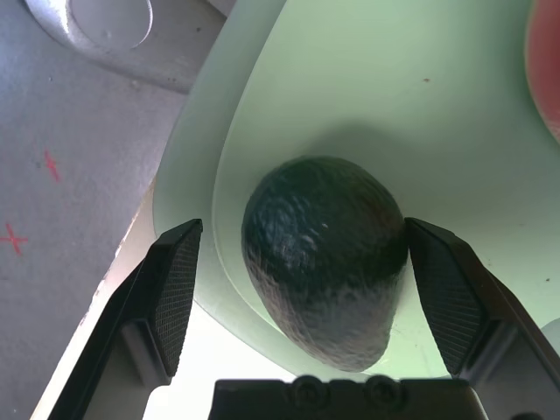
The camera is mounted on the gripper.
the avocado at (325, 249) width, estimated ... 6 cm
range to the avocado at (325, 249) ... 10 cm
